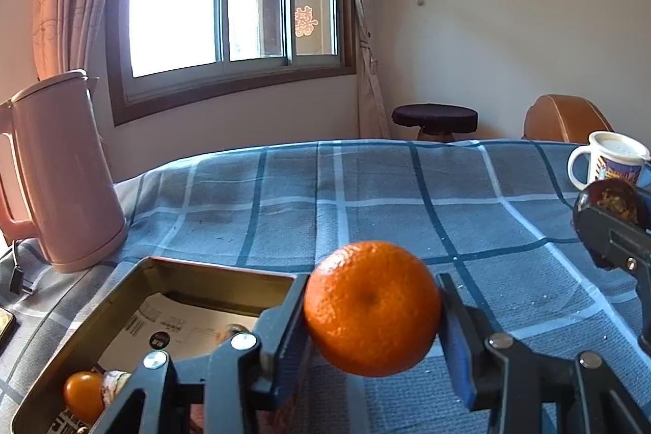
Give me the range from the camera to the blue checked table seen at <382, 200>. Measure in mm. ~366 mm
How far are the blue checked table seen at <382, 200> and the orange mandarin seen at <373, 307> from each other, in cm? ~28 cm
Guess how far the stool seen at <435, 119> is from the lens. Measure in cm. ~193 cm
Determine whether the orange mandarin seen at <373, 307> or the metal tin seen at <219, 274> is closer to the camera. the orange mandarin
